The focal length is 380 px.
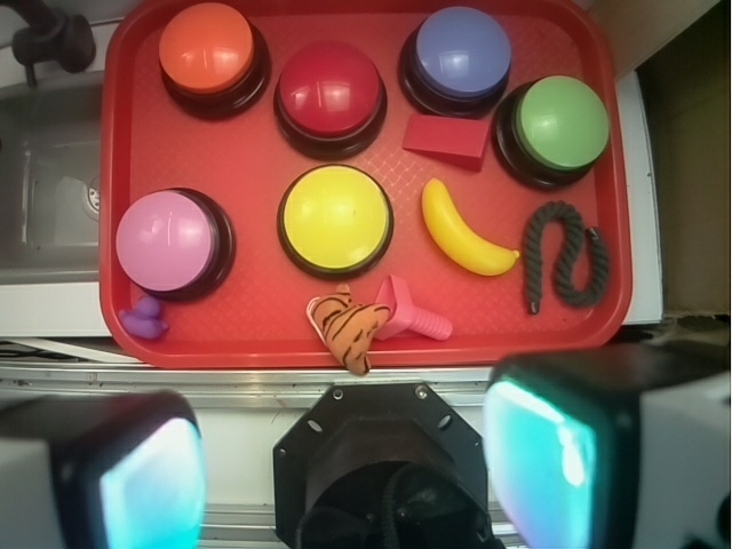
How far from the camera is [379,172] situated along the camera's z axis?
0.953 ft

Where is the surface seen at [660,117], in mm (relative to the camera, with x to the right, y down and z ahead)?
(266, -139, 294)

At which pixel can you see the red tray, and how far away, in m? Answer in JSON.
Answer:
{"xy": [116, 229], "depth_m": 0.278}

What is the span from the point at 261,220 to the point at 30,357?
0.722 ft

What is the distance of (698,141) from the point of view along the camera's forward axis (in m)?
0.27

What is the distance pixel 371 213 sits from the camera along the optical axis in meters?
0.26

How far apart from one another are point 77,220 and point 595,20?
0.46m

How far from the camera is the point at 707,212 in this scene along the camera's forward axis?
0.871 ft

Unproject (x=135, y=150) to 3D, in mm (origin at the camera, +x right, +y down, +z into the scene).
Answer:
(-169, -103, 291)

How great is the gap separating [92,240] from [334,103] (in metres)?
0.22

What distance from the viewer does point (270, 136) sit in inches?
11.50

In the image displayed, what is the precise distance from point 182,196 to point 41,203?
146 mm

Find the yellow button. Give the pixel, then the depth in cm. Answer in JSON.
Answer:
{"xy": [337, 219], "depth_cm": 25.5}

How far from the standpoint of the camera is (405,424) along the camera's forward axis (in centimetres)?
25.7

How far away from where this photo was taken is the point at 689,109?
27.1 centimetres

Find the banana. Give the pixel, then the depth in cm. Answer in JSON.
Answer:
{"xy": [463, 229], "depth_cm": 26.9}

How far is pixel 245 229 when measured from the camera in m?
0.29

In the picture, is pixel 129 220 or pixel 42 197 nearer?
pixel 129 220
